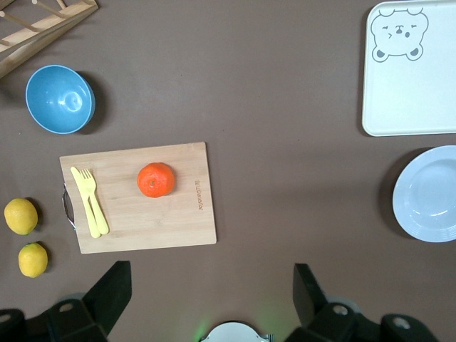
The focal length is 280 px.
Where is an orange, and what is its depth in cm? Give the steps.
Pixel: (157, 179)
Edges: (137, 180), (175, 180)
Span in pixels = 175 − 137 = 38 px
Actual span ≈ 7.8 cm
Distance from the camera = focal length × actual span / span in pixels = 280 × 7.8 / 38 = 57.5 cm
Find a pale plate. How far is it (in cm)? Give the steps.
Pixel: (431, 194)
Edges: (423, 152), (423, 241)
Span in pixels = 241 − 152 = 89 px
Actual span ≈ 20.4 cm
Distance from the camera = focal length × actual span / span in pixels = 280 × 20.4 / 89 = 64.2 cm
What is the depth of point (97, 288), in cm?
11.8
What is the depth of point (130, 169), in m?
0.616
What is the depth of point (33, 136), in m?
0.617
